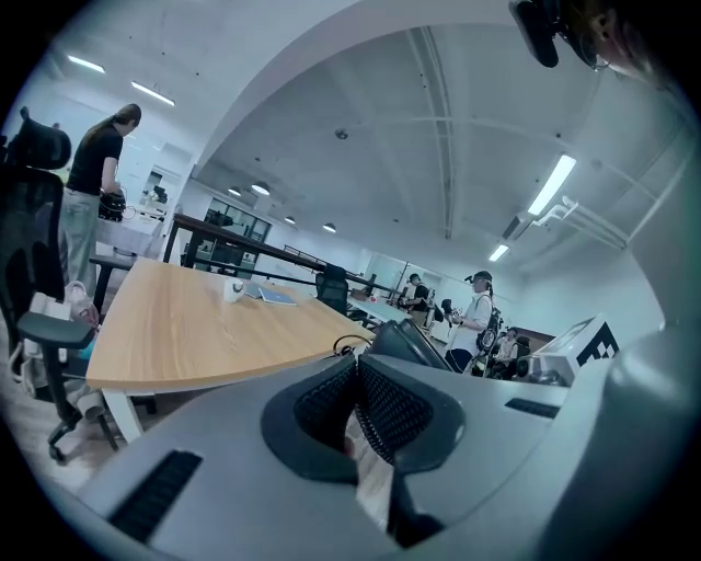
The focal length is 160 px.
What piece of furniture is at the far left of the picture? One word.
Chair
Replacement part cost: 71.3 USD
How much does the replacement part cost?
71.3 USD
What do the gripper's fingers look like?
They are black with a mesh-like texture on the inside.
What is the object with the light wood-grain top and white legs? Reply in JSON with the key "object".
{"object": "table"}
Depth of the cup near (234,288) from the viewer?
0.63 meters.
